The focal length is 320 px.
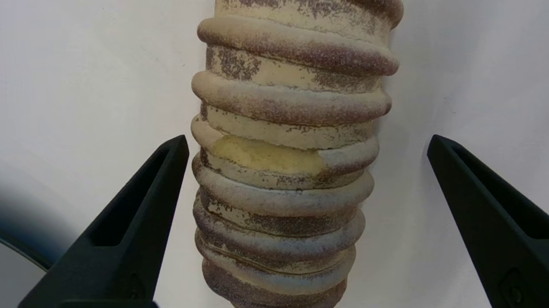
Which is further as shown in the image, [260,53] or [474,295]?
[474,295]

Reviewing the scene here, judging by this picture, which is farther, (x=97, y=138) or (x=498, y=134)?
(x=97, y=138)

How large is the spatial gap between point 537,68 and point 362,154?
0.080 metres

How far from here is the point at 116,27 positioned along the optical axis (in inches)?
5.29

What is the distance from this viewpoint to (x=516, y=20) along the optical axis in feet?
0.350

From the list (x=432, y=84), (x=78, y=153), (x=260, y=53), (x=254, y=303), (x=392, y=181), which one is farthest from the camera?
(x=78, y=153)

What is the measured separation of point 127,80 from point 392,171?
123 mm

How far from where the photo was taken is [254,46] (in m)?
0.077

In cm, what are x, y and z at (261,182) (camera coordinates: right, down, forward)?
(-0.3, 0.8, 8.5)

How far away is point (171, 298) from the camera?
202 mm

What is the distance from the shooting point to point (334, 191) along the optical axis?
9.0cm

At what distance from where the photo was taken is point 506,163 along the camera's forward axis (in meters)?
0.128

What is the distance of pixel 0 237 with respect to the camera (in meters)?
0.178

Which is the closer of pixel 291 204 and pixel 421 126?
pixel 291 204

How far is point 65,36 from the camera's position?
14.0 centimetres

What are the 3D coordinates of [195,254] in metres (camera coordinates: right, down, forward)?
(-0.044, 0.057, 0.182)

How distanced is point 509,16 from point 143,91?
145 mm

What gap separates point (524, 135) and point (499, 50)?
0.037m

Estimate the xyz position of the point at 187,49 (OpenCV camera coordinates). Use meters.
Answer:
(-0.036, -0.043, 0.133)

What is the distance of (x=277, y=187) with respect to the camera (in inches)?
3.36

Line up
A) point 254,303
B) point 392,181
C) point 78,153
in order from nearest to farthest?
point 254,303 → point 392,181 → point 78,153

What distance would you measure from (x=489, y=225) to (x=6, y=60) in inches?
7.94
